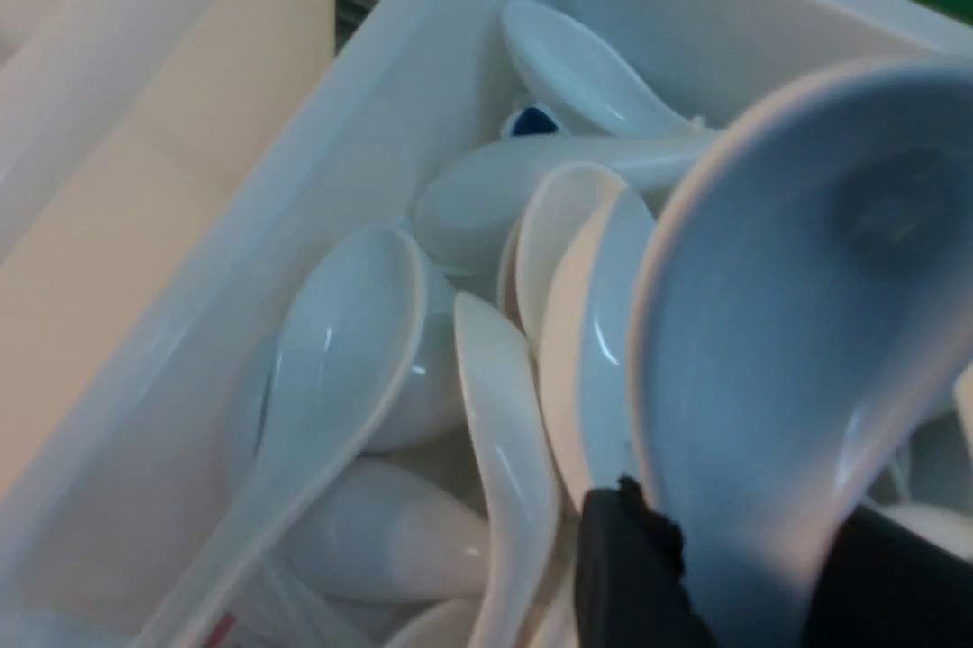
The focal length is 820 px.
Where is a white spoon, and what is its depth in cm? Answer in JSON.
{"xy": [578, 77], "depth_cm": 26.3}
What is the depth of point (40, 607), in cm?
19.5
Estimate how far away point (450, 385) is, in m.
0.23
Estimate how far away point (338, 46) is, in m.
0.36
